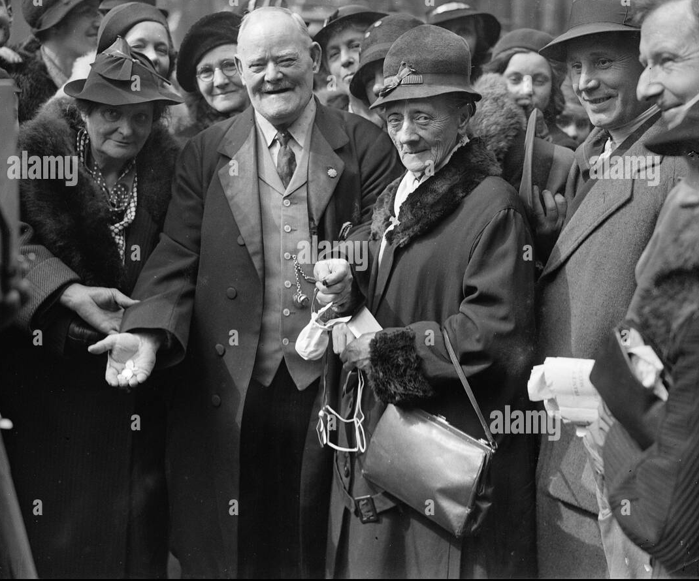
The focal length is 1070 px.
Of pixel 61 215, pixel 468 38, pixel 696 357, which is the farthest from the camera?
pixel 468 38

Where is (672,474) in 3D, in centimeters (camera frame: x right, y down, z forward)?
(106, 61, 354)

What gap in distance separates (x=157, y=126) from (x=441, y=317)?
4.80ft

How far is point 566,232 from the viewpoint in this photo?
12.7ft

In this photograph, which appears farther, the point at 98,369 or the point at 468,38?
the point at 468,38

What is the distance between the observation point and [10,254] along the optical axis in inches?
162

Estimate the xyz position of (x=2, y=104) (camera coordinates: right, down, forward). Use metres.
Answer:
(-1.37, -0.73, 4.19)

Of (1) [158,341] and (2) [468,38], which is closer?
(1) [158,341]

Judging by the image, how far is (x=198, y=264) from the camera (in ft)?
14.1

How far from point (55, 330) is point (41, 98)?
1.18 m

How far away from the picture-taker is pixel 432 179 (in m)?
3.88

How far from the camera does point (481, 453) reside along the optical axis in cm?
363

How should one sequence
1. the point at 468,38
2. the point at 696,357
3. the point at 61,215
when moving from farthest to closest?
the point at 468,38 → the point at 61,215 → the point at 696,357

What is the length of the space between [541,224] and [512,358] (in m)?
0.55

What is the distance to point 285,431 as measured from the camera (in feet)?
13.9

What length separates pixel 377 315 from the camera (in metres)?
3.99

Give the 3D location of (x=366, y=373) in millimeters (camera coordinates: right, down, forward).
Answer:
(60, 299, 3867)

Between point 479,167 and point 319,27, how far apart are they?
1768 mm

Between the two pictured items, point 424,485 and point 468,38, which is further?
point 468,38

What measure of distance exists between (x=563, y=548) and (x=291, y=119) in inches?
76.5

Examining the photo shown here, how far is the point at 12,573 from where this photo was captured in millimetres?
4112

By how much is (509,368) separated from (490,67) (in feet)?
6.34

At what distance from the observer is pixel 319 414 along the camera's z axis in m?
4.11
